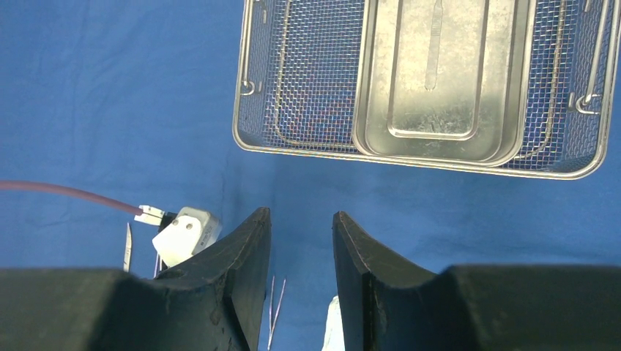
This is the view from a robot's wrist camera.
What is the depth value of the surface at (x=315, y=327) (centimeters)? 39.4 centimeters
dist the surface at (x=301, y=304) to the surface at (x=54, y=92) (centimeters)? 56.6 centimeters
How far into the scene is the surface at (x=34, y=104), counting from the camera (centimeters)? 57.5 centimeters
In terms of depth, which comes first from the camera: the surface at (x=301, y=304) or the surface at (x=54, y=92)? the surface at (x=301, y=304)
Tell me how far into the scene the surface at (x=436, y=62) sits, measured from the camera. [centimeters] 35.3 centimeters
